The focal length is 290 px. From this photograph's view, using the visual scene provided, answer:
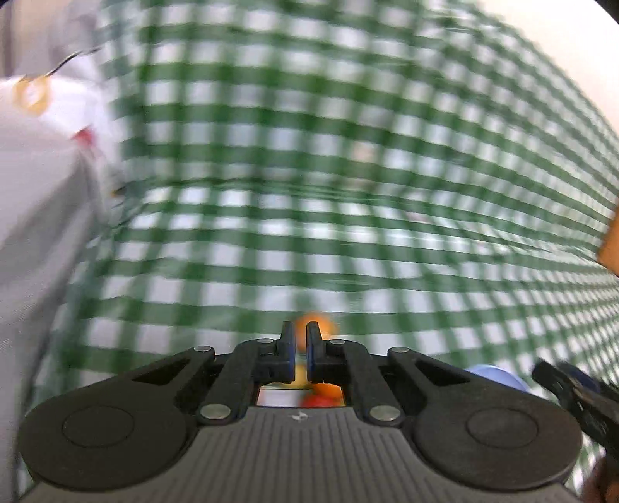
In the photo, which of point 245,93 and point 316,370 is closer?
point 316,370

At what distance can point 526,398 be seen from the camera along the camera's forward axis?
51 mm

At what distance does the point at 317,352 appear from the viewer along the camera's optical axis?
0.104 metres

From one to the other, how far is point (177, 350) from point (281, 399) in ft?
0.355

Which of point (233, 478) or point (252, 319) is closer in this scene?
point (233, 478)

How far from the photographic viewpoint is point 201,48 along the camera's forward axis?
283 mm

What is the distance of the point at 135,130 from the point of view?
312mm

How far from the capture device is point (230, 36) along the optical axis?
0.926 feet

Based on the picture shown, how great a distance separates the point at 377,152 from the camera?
41.6 centimetres

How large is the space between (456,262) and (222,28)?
48.8 cm

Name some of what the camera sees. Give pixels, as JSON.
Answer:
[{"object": "small orange fruit", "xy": [327, 329]}]

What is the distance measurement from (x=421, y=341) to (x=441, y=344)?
29mm

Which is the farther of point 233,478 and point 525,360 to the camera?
point 525,360

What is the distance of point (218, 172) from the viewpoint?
15.73 inches

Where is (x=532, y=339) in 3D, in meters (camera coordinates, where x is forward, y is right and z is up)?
(0.342, 0.375, -0.133)

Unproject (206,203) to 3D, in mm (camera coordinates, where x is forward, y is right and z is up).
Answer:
(396, -140, 78)

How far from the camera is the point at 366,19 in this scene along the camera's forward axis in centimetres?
29.1

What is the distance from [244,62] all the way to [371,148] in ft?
0.742
